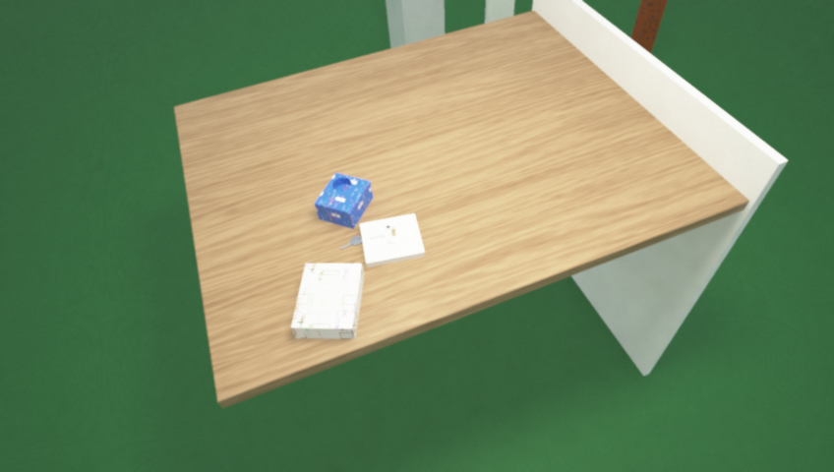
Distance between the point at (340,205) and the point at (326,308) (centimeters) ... 23.3
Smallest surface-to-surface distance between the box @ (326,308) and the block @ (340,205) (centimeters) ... 11.4
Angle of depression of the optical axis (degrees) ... 50
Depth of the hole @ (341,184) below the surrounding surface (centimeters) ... 1.9
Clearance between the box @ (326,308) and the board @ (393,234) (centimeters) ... 1.8
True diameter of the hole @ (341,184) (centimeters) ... 4.0
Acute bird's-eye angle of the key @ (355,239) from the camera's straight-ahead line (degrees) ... 62
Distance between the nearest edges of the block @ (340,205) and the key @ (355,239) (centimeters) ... 2.2
